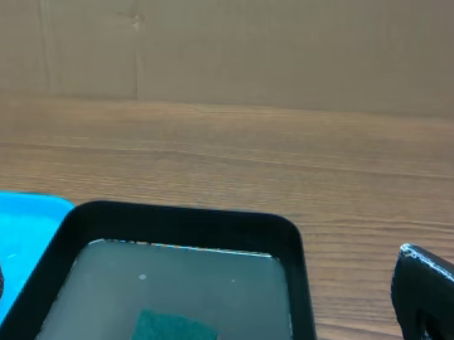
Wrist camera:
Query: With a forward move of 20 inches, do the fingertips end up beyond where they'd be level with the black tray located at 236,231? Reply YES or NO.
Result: YES.
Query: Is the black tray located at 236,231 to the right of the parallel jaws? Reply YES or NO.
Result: YES.
